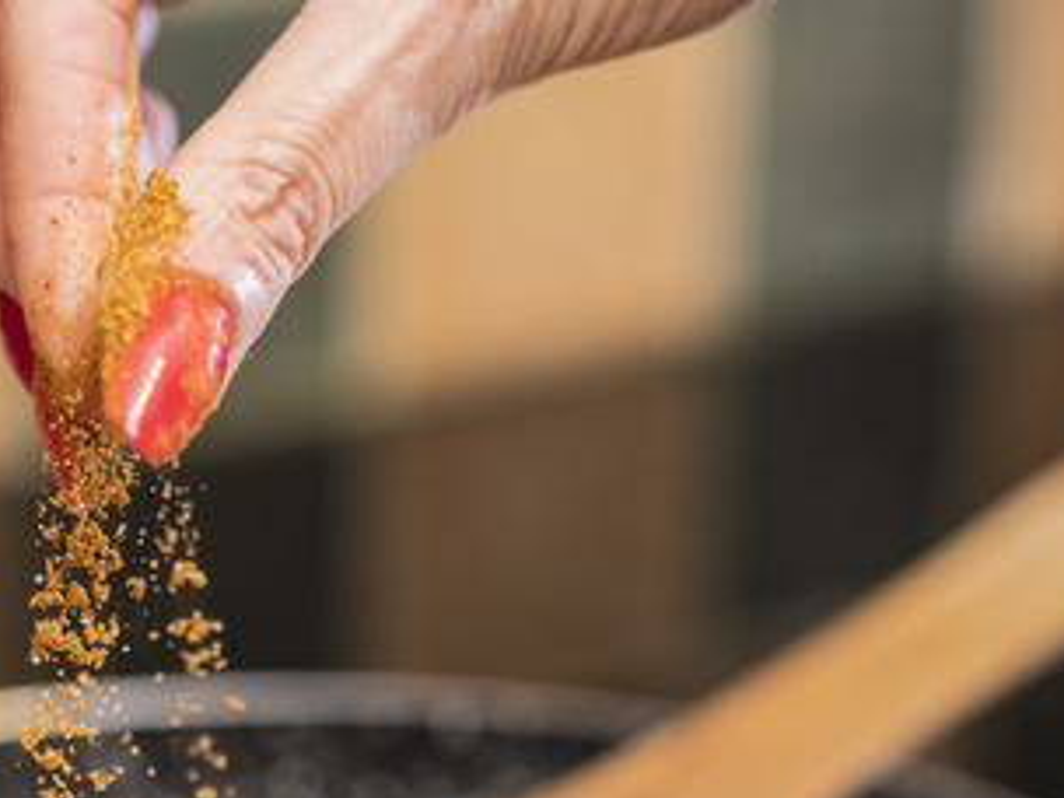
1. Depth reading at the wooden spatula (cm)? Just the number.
60.5
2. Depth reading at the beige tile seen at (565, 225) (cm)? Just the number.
95.0
